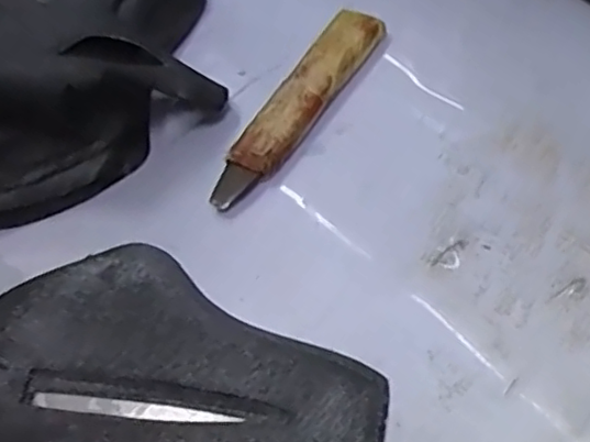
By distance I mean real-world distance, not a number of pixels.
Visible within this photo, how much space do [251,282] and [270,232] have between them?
0.037 m

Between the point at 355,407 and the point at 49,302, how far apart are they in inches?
7.86

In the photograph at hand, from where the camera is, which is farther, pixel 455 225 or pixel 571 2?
pixel 571 2

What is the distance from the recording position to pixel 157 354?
16.00 inches

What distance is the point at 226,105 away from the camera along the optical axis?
512mm

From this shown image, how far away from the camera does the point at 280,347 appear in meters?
0.396

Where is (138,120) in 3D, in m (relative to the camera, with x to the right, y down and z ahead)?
(-0.103, -0.066, 0.507)

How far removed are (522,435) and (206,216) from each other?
242mm

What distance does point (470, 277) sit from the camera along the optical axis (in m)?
0.406

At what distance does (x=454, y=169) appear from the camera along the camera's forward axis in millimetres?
453

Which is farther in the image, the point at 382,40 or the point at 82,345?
the point at 382,40

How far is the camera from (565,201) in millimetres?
421

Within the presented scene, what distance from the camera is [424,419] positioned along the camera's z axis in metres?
0.359

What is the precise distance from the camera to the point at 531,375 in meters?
0.359

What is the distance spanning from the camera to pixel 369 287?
414mm

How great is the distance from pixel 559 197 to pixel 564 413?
144 mm

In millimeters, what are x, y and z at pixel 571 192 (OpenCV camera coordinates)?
(175, -19, 424)

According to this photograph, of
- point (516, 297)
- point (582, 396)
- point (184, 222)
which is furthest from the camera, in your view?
point (184, 222)

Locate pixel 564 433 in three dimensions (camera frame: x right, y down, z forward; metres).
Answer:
(0.139, 0.110, 0.337)

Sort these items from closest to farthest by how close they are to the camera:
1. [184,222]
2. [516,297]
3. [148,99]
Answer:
1. [516,297]
2. [184,222]
3. [148,99]

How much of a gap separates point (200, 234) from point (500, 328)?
0.200 metres

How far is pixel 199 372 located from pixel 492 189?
0.698 feet

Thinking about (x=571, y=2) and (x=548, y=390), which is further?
(x=571, y=2)
